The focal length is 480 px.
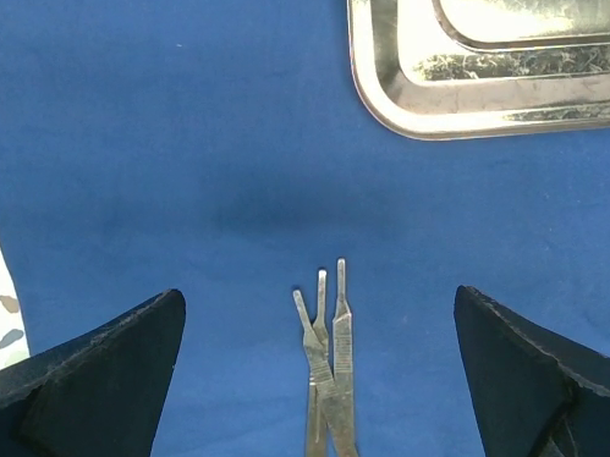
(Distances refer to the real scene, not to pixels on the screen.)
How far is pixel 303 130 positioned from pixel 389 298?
91mm

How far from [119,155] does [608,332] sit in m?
0.253

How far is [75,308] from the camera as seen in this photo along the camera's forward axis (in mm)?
240

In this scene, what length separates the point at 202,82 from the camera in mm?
202

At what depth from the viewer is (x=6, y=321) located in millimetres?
250

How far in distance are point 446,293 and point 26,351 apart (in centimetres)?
21.3

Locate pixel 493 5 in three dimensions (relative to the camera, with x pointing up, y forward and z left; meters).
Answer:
(0.092, 0.188, -0.078)

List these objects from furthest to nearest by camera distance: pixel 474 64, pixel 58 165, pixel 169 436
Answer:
1. pixel 169 436
2. pixel 58 165
3. pixel 474 64

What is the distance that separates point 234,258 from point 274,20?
0.107 m

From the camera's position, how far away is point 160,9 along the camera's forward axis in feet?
0.635

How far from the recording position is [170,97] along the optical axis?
0.672 feet

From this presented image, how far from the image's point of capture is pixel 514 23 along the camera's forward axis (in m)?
0.190

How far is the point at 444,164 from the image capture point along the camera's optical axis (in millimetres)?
209

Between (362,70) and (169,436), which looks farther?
(169,436)

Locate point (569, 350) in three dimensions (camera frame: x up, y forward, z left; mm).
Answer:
(-24, 90, -52)

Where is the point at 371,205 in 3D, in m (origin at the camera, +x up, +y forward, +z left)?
(0.010, 0.217, -0.030)

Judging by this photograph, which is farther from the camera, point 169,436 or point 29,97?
point 169,436

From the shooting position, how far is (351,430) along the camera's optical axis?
0.262 m

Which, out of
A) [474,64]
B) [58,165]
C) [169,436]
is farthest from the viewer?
[169,436]

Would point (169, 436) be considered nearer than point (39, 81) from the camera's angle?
No

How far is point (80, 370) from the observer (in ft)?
0.300

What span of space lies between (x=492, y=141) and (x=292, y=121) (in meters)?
0.089

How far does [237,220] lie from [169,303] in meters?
0.088
